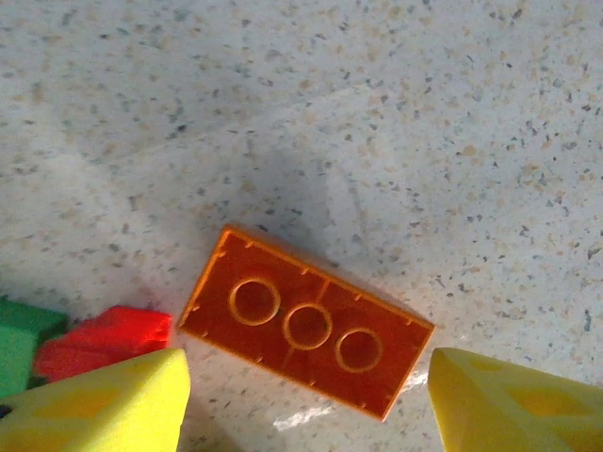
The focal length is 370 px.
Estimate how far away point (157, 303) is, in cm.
11.9
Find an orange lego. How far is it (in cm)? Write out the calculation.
Position in the image: (265, 305)
Edge pixels: (203, 272), (409, 372)
Span in pixels = sqrt((409 - 203)^2 + (372 - 272)^2) = 229 px
Actual span ≈ 6.1 cm
Distance = focal length * actual span / span in pixels = 370 * 6.1 / 229 = 9.9 cm
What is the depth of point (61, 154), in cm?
11.3
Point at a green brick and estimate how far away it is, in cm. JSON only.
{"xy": [25, 325], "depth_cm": 10.6}
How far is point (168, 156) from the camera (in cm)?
11.5
